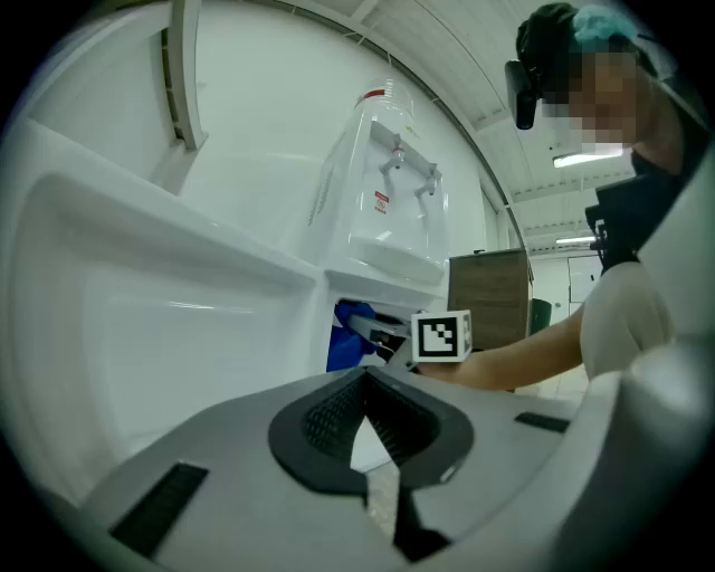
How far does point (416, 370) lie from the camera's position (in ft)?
0.70

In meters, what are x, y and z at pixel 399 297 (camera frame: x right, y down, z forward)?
(0.080, 0.026, 0.338)

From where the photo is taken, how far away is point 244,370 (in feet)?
0.50

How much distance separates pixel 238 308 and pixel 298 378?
0.12 metres

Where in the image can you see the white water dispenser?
(392, 201)

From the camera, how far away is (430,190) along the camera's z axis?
346 mm

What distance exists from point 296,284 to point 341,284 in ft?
0.28

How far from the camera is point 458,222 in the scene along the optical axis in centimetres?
119.7

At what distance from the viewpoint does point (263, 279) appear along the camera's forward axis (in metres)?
0.17

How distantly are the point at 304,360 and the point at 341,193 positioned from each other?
0.816 ft

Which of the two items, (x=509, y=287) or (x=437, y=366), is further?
(x=509, y=287)

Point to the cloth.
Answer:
[351,334]

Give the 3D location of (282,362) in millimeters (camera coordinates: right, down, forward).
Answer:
(-100, 100, 194)

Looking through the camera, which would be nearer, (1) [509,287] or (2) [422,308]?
(2) [422,308]

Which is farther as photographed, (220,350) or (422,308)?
(422,308)

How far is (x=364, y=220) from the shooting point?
0.956ft

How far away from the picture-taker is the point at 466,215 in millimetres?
1307

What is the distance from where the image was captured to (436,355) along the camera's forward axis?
19.1 centimetres

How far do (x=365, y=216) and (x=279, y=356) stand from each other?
265 millimetres
